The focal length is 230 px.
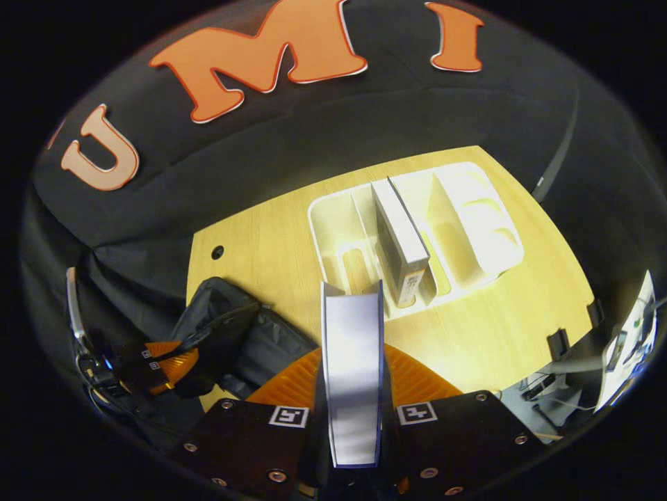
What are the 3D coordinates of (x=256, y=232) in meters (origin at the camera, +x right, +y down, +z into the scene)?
(-0.231, -0.060, 0.634)

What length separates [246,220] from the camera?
0.67 m

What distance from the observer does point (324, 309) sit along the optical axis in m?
0.12

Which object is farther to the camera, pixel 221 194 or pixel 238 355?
pixel 221 194

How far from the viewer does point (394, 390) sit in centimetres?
8.2

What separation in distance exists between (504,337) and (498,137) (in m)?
0.73

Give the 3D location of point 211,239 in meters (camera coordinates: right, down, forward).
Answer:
(-0.416, -0.044, 0.678)

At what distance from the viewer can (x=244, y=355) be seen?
1.364ft

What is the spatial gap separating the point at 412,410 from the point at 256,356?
1.464ft

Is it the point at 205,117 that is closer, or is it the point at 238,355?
the point at 205,117

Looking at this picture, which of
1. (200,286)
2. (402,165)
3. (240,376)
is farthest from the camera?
(402,165)

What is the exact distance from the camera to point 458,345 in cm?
35.6

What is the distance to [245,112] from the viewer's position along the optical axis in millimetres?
342

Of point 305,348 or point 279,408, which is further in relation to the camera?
point 305,348

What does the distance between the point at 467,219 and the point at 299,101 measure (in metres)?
0.41

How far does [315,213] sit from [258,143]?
0.26 metres

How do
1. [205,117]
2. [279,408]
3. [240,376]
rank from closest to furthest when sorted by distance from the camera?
[279,408] < [205,117] < [240,376]

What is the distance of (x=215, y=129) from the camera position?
0.36 meters

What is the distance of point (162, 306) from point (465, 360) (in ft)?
3.63

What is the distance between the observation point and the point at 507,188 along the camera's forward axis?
490 mm

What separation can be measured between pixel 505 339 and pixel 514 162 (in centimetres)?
82.9

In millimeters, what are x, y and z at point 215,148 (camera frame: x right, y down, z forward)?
(-274, -265, 408)

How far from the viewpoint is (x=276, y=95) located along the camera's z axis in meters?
0.32
